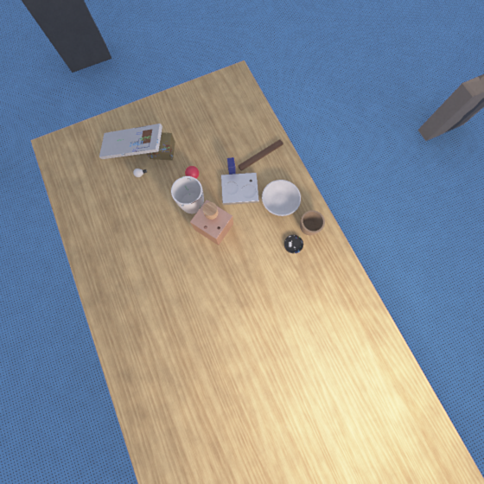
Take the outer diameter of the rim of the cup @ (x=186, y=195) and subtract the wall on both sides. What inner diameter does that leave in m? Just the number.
0.078
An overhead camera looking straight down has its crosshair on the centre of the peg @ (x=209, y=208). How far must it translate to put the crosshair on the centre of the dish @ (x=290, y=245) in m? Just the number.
0.245
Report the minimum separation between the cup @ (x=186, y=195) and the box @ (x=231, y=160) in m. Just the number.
0.104
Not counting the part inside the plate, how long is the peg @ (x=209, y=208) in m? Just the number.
0.030
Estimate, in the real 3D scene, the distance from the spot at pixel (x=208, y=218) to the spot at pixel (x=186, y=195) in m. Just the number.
0.147
